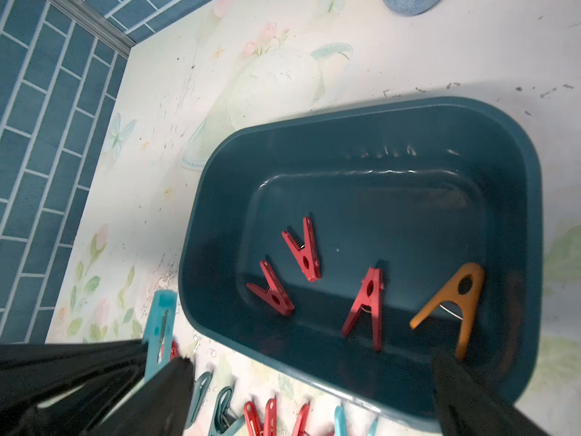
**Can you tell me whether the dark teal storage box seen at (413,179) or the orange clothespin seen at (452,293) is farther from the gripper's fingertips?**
the dark teal storage box

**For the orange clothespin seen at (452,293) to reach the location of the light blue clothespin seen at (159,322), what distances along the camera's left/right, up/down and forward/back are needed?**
left by 19.0 centimetres, then down by 1.5 centimetres, then back by 0.8 centimetres

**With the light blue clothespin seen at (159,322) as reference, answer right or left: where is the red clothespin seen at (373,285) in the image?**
right

